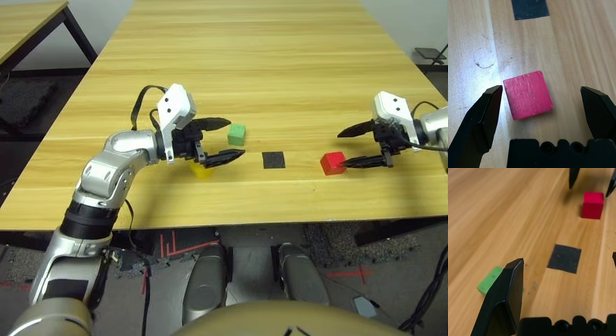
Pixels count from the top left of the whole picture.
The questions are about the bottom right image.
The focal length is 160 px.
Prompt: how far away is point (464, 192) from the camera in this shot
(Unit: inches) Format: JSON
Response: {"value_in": 17.6}

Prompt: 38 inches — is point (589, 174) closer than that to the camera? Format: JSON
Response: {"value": true}

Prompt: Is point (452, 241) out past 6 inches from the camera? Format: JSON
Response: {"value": true}

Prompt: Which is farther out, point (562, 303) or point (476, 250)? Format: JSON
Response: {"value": "point (476, 250)"}

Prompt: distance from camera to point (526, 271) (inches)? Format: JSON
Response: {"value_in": 10.5}

